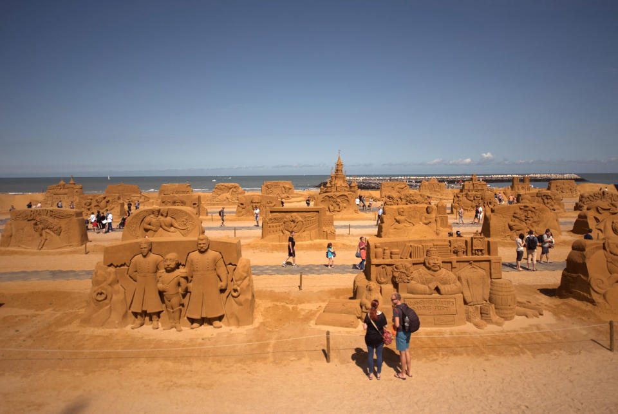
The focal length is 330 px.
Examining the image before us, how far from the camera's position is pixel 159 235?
1372 centimetres

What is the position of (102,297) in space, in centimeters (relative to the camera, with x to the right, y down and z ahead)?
(-472, 207, 759)

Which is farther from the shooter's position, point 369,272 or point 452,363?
point 369,272

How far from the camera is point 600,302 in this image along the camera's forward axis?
8273 millimetres

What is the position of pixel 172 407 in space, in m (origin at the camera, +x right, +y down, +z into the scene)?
(-2.09, 3.08, 5.11)

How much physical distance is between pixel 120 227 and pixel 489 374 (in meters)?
24.2

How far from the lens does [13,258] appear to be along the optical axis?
14.7m

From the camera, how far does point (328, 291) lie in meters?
10.1

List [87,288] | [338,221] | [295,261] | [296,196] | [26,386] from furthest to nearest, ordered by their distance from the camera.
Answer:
1. [296,196]
2. [338,221]
3. [295,261]
4. [87,288]
5. [26,386]

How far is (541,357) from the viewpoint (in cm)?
652

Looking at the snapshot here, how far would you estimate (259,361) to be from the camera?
6.39 meters

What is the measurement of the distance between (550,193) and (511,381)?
27013 millimetres

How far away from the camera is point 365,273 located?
30.5 feet

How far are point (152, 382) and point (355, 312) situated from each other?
4.43 metres

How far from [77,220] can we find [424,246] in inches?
642

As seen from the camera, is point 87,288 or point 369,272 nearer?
point 369,272

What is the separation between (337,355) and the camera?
6.55 m

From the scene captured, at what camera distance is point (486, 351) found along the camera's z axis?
6.68 metres

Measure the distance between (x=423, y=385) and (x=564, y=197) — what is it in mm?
46007

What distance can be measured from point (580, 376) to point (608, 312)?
10.8ft

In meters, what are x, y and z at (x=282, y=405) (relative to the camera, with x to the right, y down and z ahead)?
(-0.40, 3.09, 5.16)

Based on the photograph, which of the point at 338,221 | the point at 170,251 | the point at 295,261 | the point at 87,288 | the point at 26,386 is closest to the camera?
the point at 26,386

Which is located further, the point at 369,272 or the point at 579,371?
the point at 369,272
